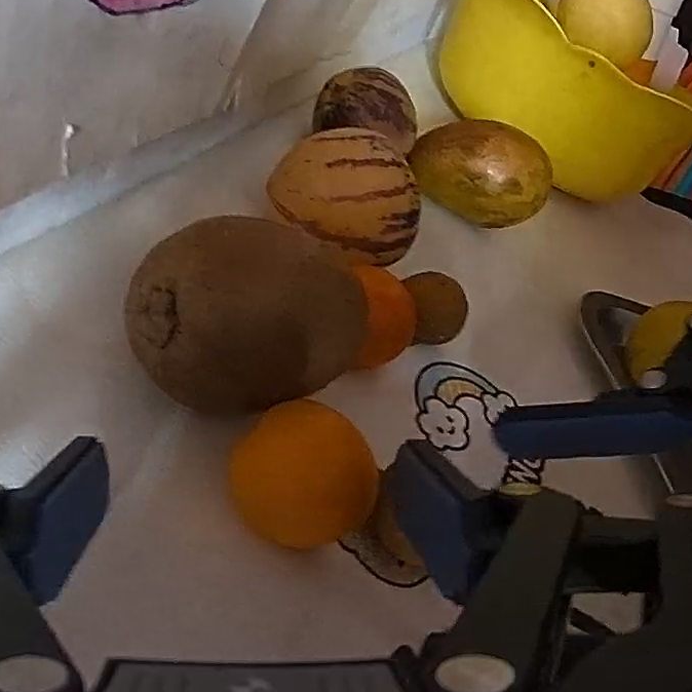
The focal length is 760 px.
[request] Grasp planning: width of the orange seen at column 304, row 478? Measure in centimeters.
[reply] 3 cm, roughly.
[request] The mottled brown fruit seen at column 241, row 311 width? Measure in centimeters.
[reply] Roughly 6 cm.
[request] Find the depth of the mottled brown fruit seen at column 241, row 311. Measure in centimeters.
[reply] Around 17 cm.
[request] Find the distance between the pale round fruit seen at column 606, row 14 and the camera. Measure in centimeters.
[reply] Around 36 cm.
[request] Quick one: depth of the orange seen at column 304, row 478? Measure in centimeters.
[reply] About 16 cm from the camera.
